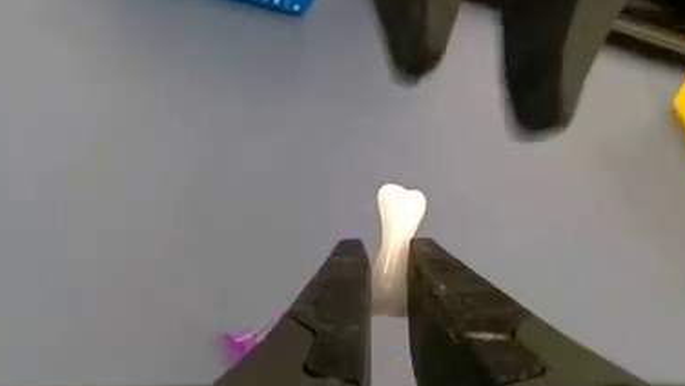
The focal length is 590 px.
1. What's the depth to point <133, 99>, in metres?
Approx. 0.304 metres.
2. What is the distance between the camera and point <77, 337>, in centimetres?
Approx. 21.8 centimetres.
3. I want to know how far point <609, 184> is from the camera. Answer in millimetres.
Approx. 392 millimetres.
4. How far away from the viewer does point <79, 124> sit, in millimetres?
Approx. 282 millimetres.
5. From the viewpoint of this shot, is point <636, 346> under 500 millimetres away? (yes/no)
Yes.
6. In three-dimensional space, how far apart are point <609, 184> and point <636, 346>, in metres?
Approx. 0.122 metres.
